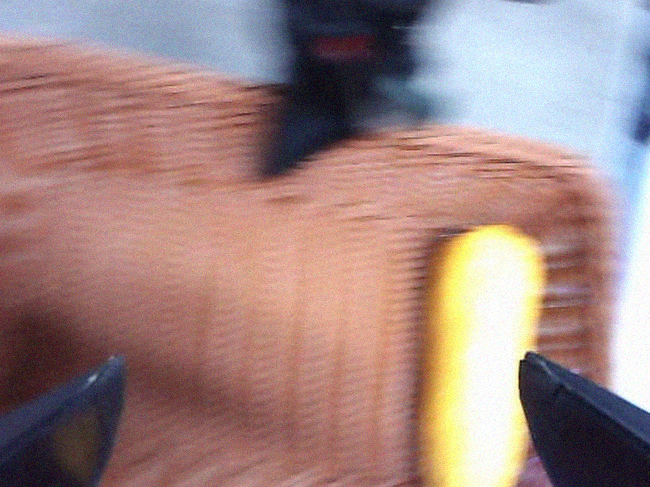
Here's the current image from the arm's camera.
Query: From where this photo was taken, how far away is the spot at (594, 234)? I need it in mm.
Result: 303 mm
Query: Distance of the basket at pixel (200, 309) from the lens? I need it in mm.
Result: 295 mm
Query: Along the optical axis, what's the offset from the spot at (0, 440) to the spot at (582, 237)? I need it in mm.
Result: 218 mm
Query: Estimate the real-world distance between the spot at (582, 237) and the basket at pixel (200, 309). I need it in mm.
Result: 202 mm
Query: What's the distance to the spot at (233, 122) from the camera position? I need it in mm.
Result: 281 mm
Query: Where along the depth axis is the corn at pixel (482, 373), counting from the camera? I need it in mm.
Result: 291 mm
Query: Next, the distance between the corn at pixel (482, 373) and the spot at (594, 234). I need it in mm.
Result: 93 mm
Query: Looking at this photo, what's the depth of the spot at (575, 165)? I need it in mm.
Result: 302 mm
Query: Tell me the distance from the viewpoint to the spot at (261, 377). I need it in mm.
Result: 292 mm
